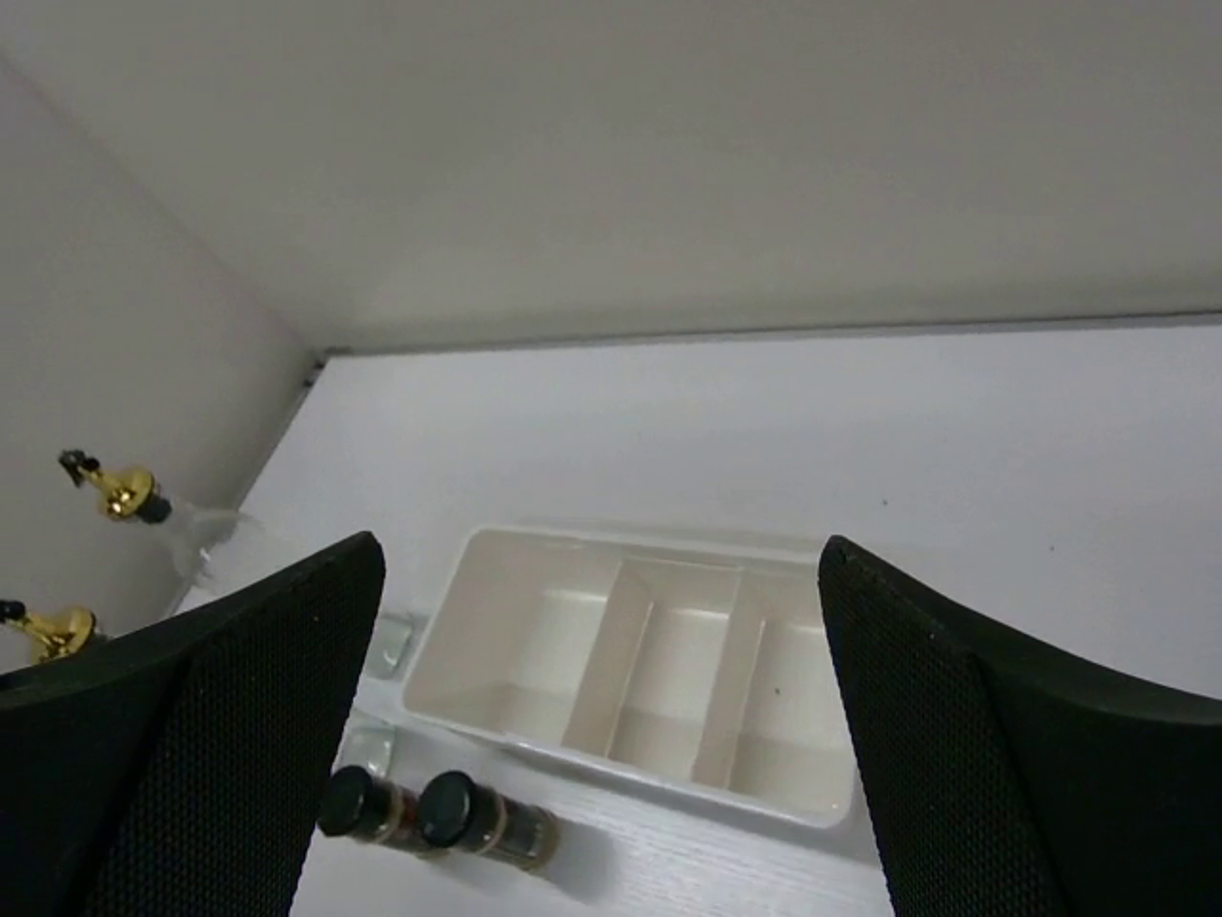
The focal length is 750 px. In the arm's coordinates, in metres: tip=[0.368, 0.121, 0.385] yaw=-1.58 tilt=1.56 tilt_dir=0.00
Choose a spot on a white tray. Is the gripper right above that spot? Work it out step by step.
White tray: at (646, 663)
Going straight down, the gripper lands at: (881, 873)
Offset right in the image ≈ -0.134 m
Offset up in the image ≈ 0.141 m
Image right, in the arm's axes = (cos(yaw), sin(yaw)) = (cos(-1.58), sin(-1.58)) = (-0.009, -1.000)
Image up, in the arm's axes = (-sin(yaw), cos(yaw)) = (1.000, -0.009)
Move = offset right × image right + offset up × image up = -0.134 × (-0.009, -1.000) + 0.141 × (1.000, -0.009) = (0.142, 0.133) m
Target = tip + move = (0.368, 0.121) + (0.142, 0.133) = (0.510, 0.254) m
Distance to move = √(0.142² + 0.133²) = 0.195 m
Lined up (within 0.02 m)? 0.195 ≥ 0.02, so no
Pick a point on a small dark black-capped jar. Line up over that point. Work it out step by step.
Small dark black-capped jar: at (468, 816)
Going straight down, the gripper lands at: (881, 873)
Offset right in the image ≈ -0.202 m
Offset up in the image ≈ 0.024 m
Image right, in the arm's axes = (cos(yaw), sin(yaw)) = (cos(-1.58), sin(-1.58)) = (-0.009, -1.000)
Image up, in the arm's axes = (-sin(yaw), cos(yaw)) = (1.000, -0.009)
Move = offset right × image right + offset up × image up = -0.202 × (-0.009, -1.000) + 0.024 × (1.000, -0.009) = (0.026, 0.202) m
Target = tip + move = (0.368, 0.121) + (0.026, 0.202) = (0.394, 0.323) m
Distance to move = √(0.026² + 0.202²) = 0.204 m
Already lined up (within 0.02 m)? 0.204 ≥ 0.02, so no
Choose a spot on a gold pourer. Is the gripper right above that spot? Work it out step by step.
Gold pourer: at (58, 635)
Going straight down, the gripper lands at: (881, 873)
Offset right in the image ≈ -0.361 m
Offset up in the image ≈ 0.090 m
Image right, in the arm's axes = (cos(yaw), sin(yaw)) = (cos(-1.58), sin(-1.58)) = (-0.009, -1.000)
Image up, in the arm's axes = (-sin(yaw), cos(yaw)) = (1.000, -0.009)
Move = offset right × image right + offset up × image up = -0.361 × (-0.009, -1.000) + 0.090 × (1.000, -0.009) = (0.093, 0.360) m
Target = tip + move = (0.368, 0.121) + (0.093, 0.360) = (0.461, 0.481) m
Distance to move = √(0.093² + 0.360²) = 0.372 m
Lined up (within 0.02 m)? 0.372 ≥ 0.02, so no
